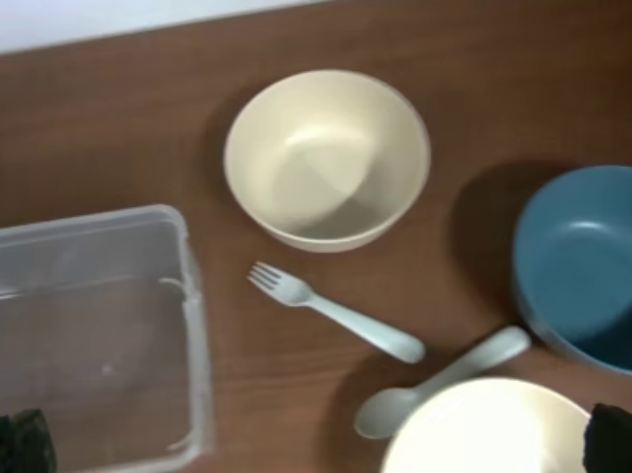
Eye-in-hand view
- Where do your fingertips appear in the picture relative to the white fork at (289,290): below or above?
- Below.
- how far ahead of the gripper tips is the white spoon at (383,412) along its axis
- Approx. 251mm.
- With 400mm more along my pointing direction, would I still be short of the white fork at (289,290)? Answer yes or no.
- No.
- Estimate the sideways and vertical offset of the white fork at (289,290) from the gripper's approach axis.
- 16mm left, then 154mm down.
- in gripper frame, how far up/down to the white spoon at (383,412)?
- 220mm down.
